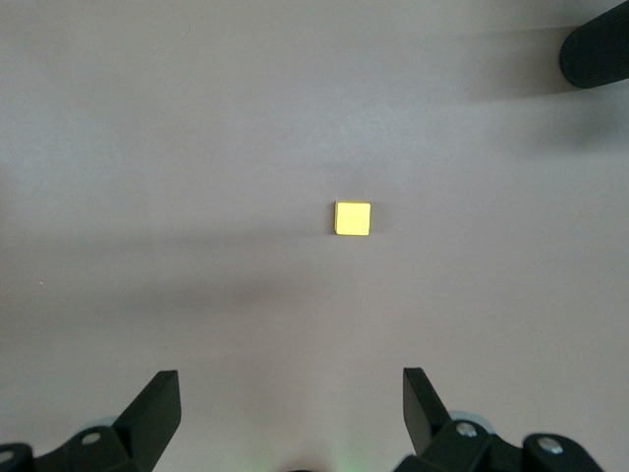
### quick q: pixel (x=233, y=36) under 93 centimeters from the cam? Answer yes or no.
yes

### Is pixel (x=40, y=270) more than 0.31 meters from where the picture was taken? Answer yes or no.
yes

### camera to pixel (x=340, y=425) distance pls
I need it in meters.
0.708 meters

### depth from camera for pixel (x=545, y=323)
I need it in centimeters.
67.7 centimeters

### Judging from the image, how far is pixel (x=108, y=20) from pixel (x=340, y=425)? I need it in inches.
30.9 inches

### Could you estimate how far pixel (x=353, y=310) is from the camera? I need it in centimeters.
66.7 centimeters

